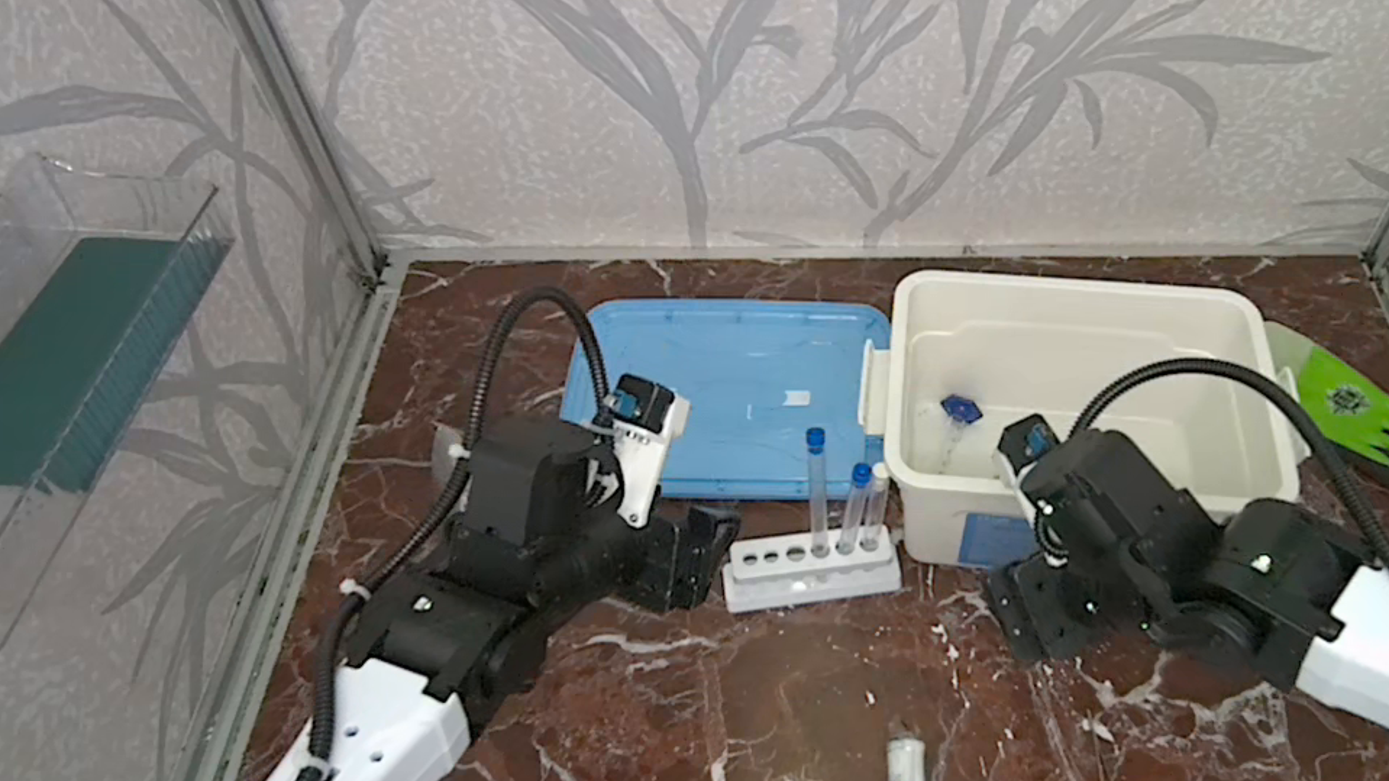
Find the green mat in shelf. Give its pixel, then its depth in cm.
(93, 342), 67.2 cm
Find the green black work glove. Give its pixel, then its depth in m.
(1343, 406), 1.094 m
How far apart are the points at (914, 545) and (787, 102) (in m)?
0.488
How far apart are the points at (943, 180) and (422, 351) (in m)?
0.610
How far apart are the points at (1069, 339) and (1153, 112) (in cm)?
30.6
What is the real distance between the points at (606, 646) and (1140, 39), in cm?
78.6
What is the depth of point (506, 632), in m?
0.562
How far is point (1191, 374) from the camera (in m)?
0.655
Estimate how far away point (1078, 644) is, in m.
0.684
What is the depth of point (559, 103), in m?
1.133
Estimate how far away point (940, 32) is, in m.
1.076
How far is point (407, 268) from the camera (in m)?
1.252
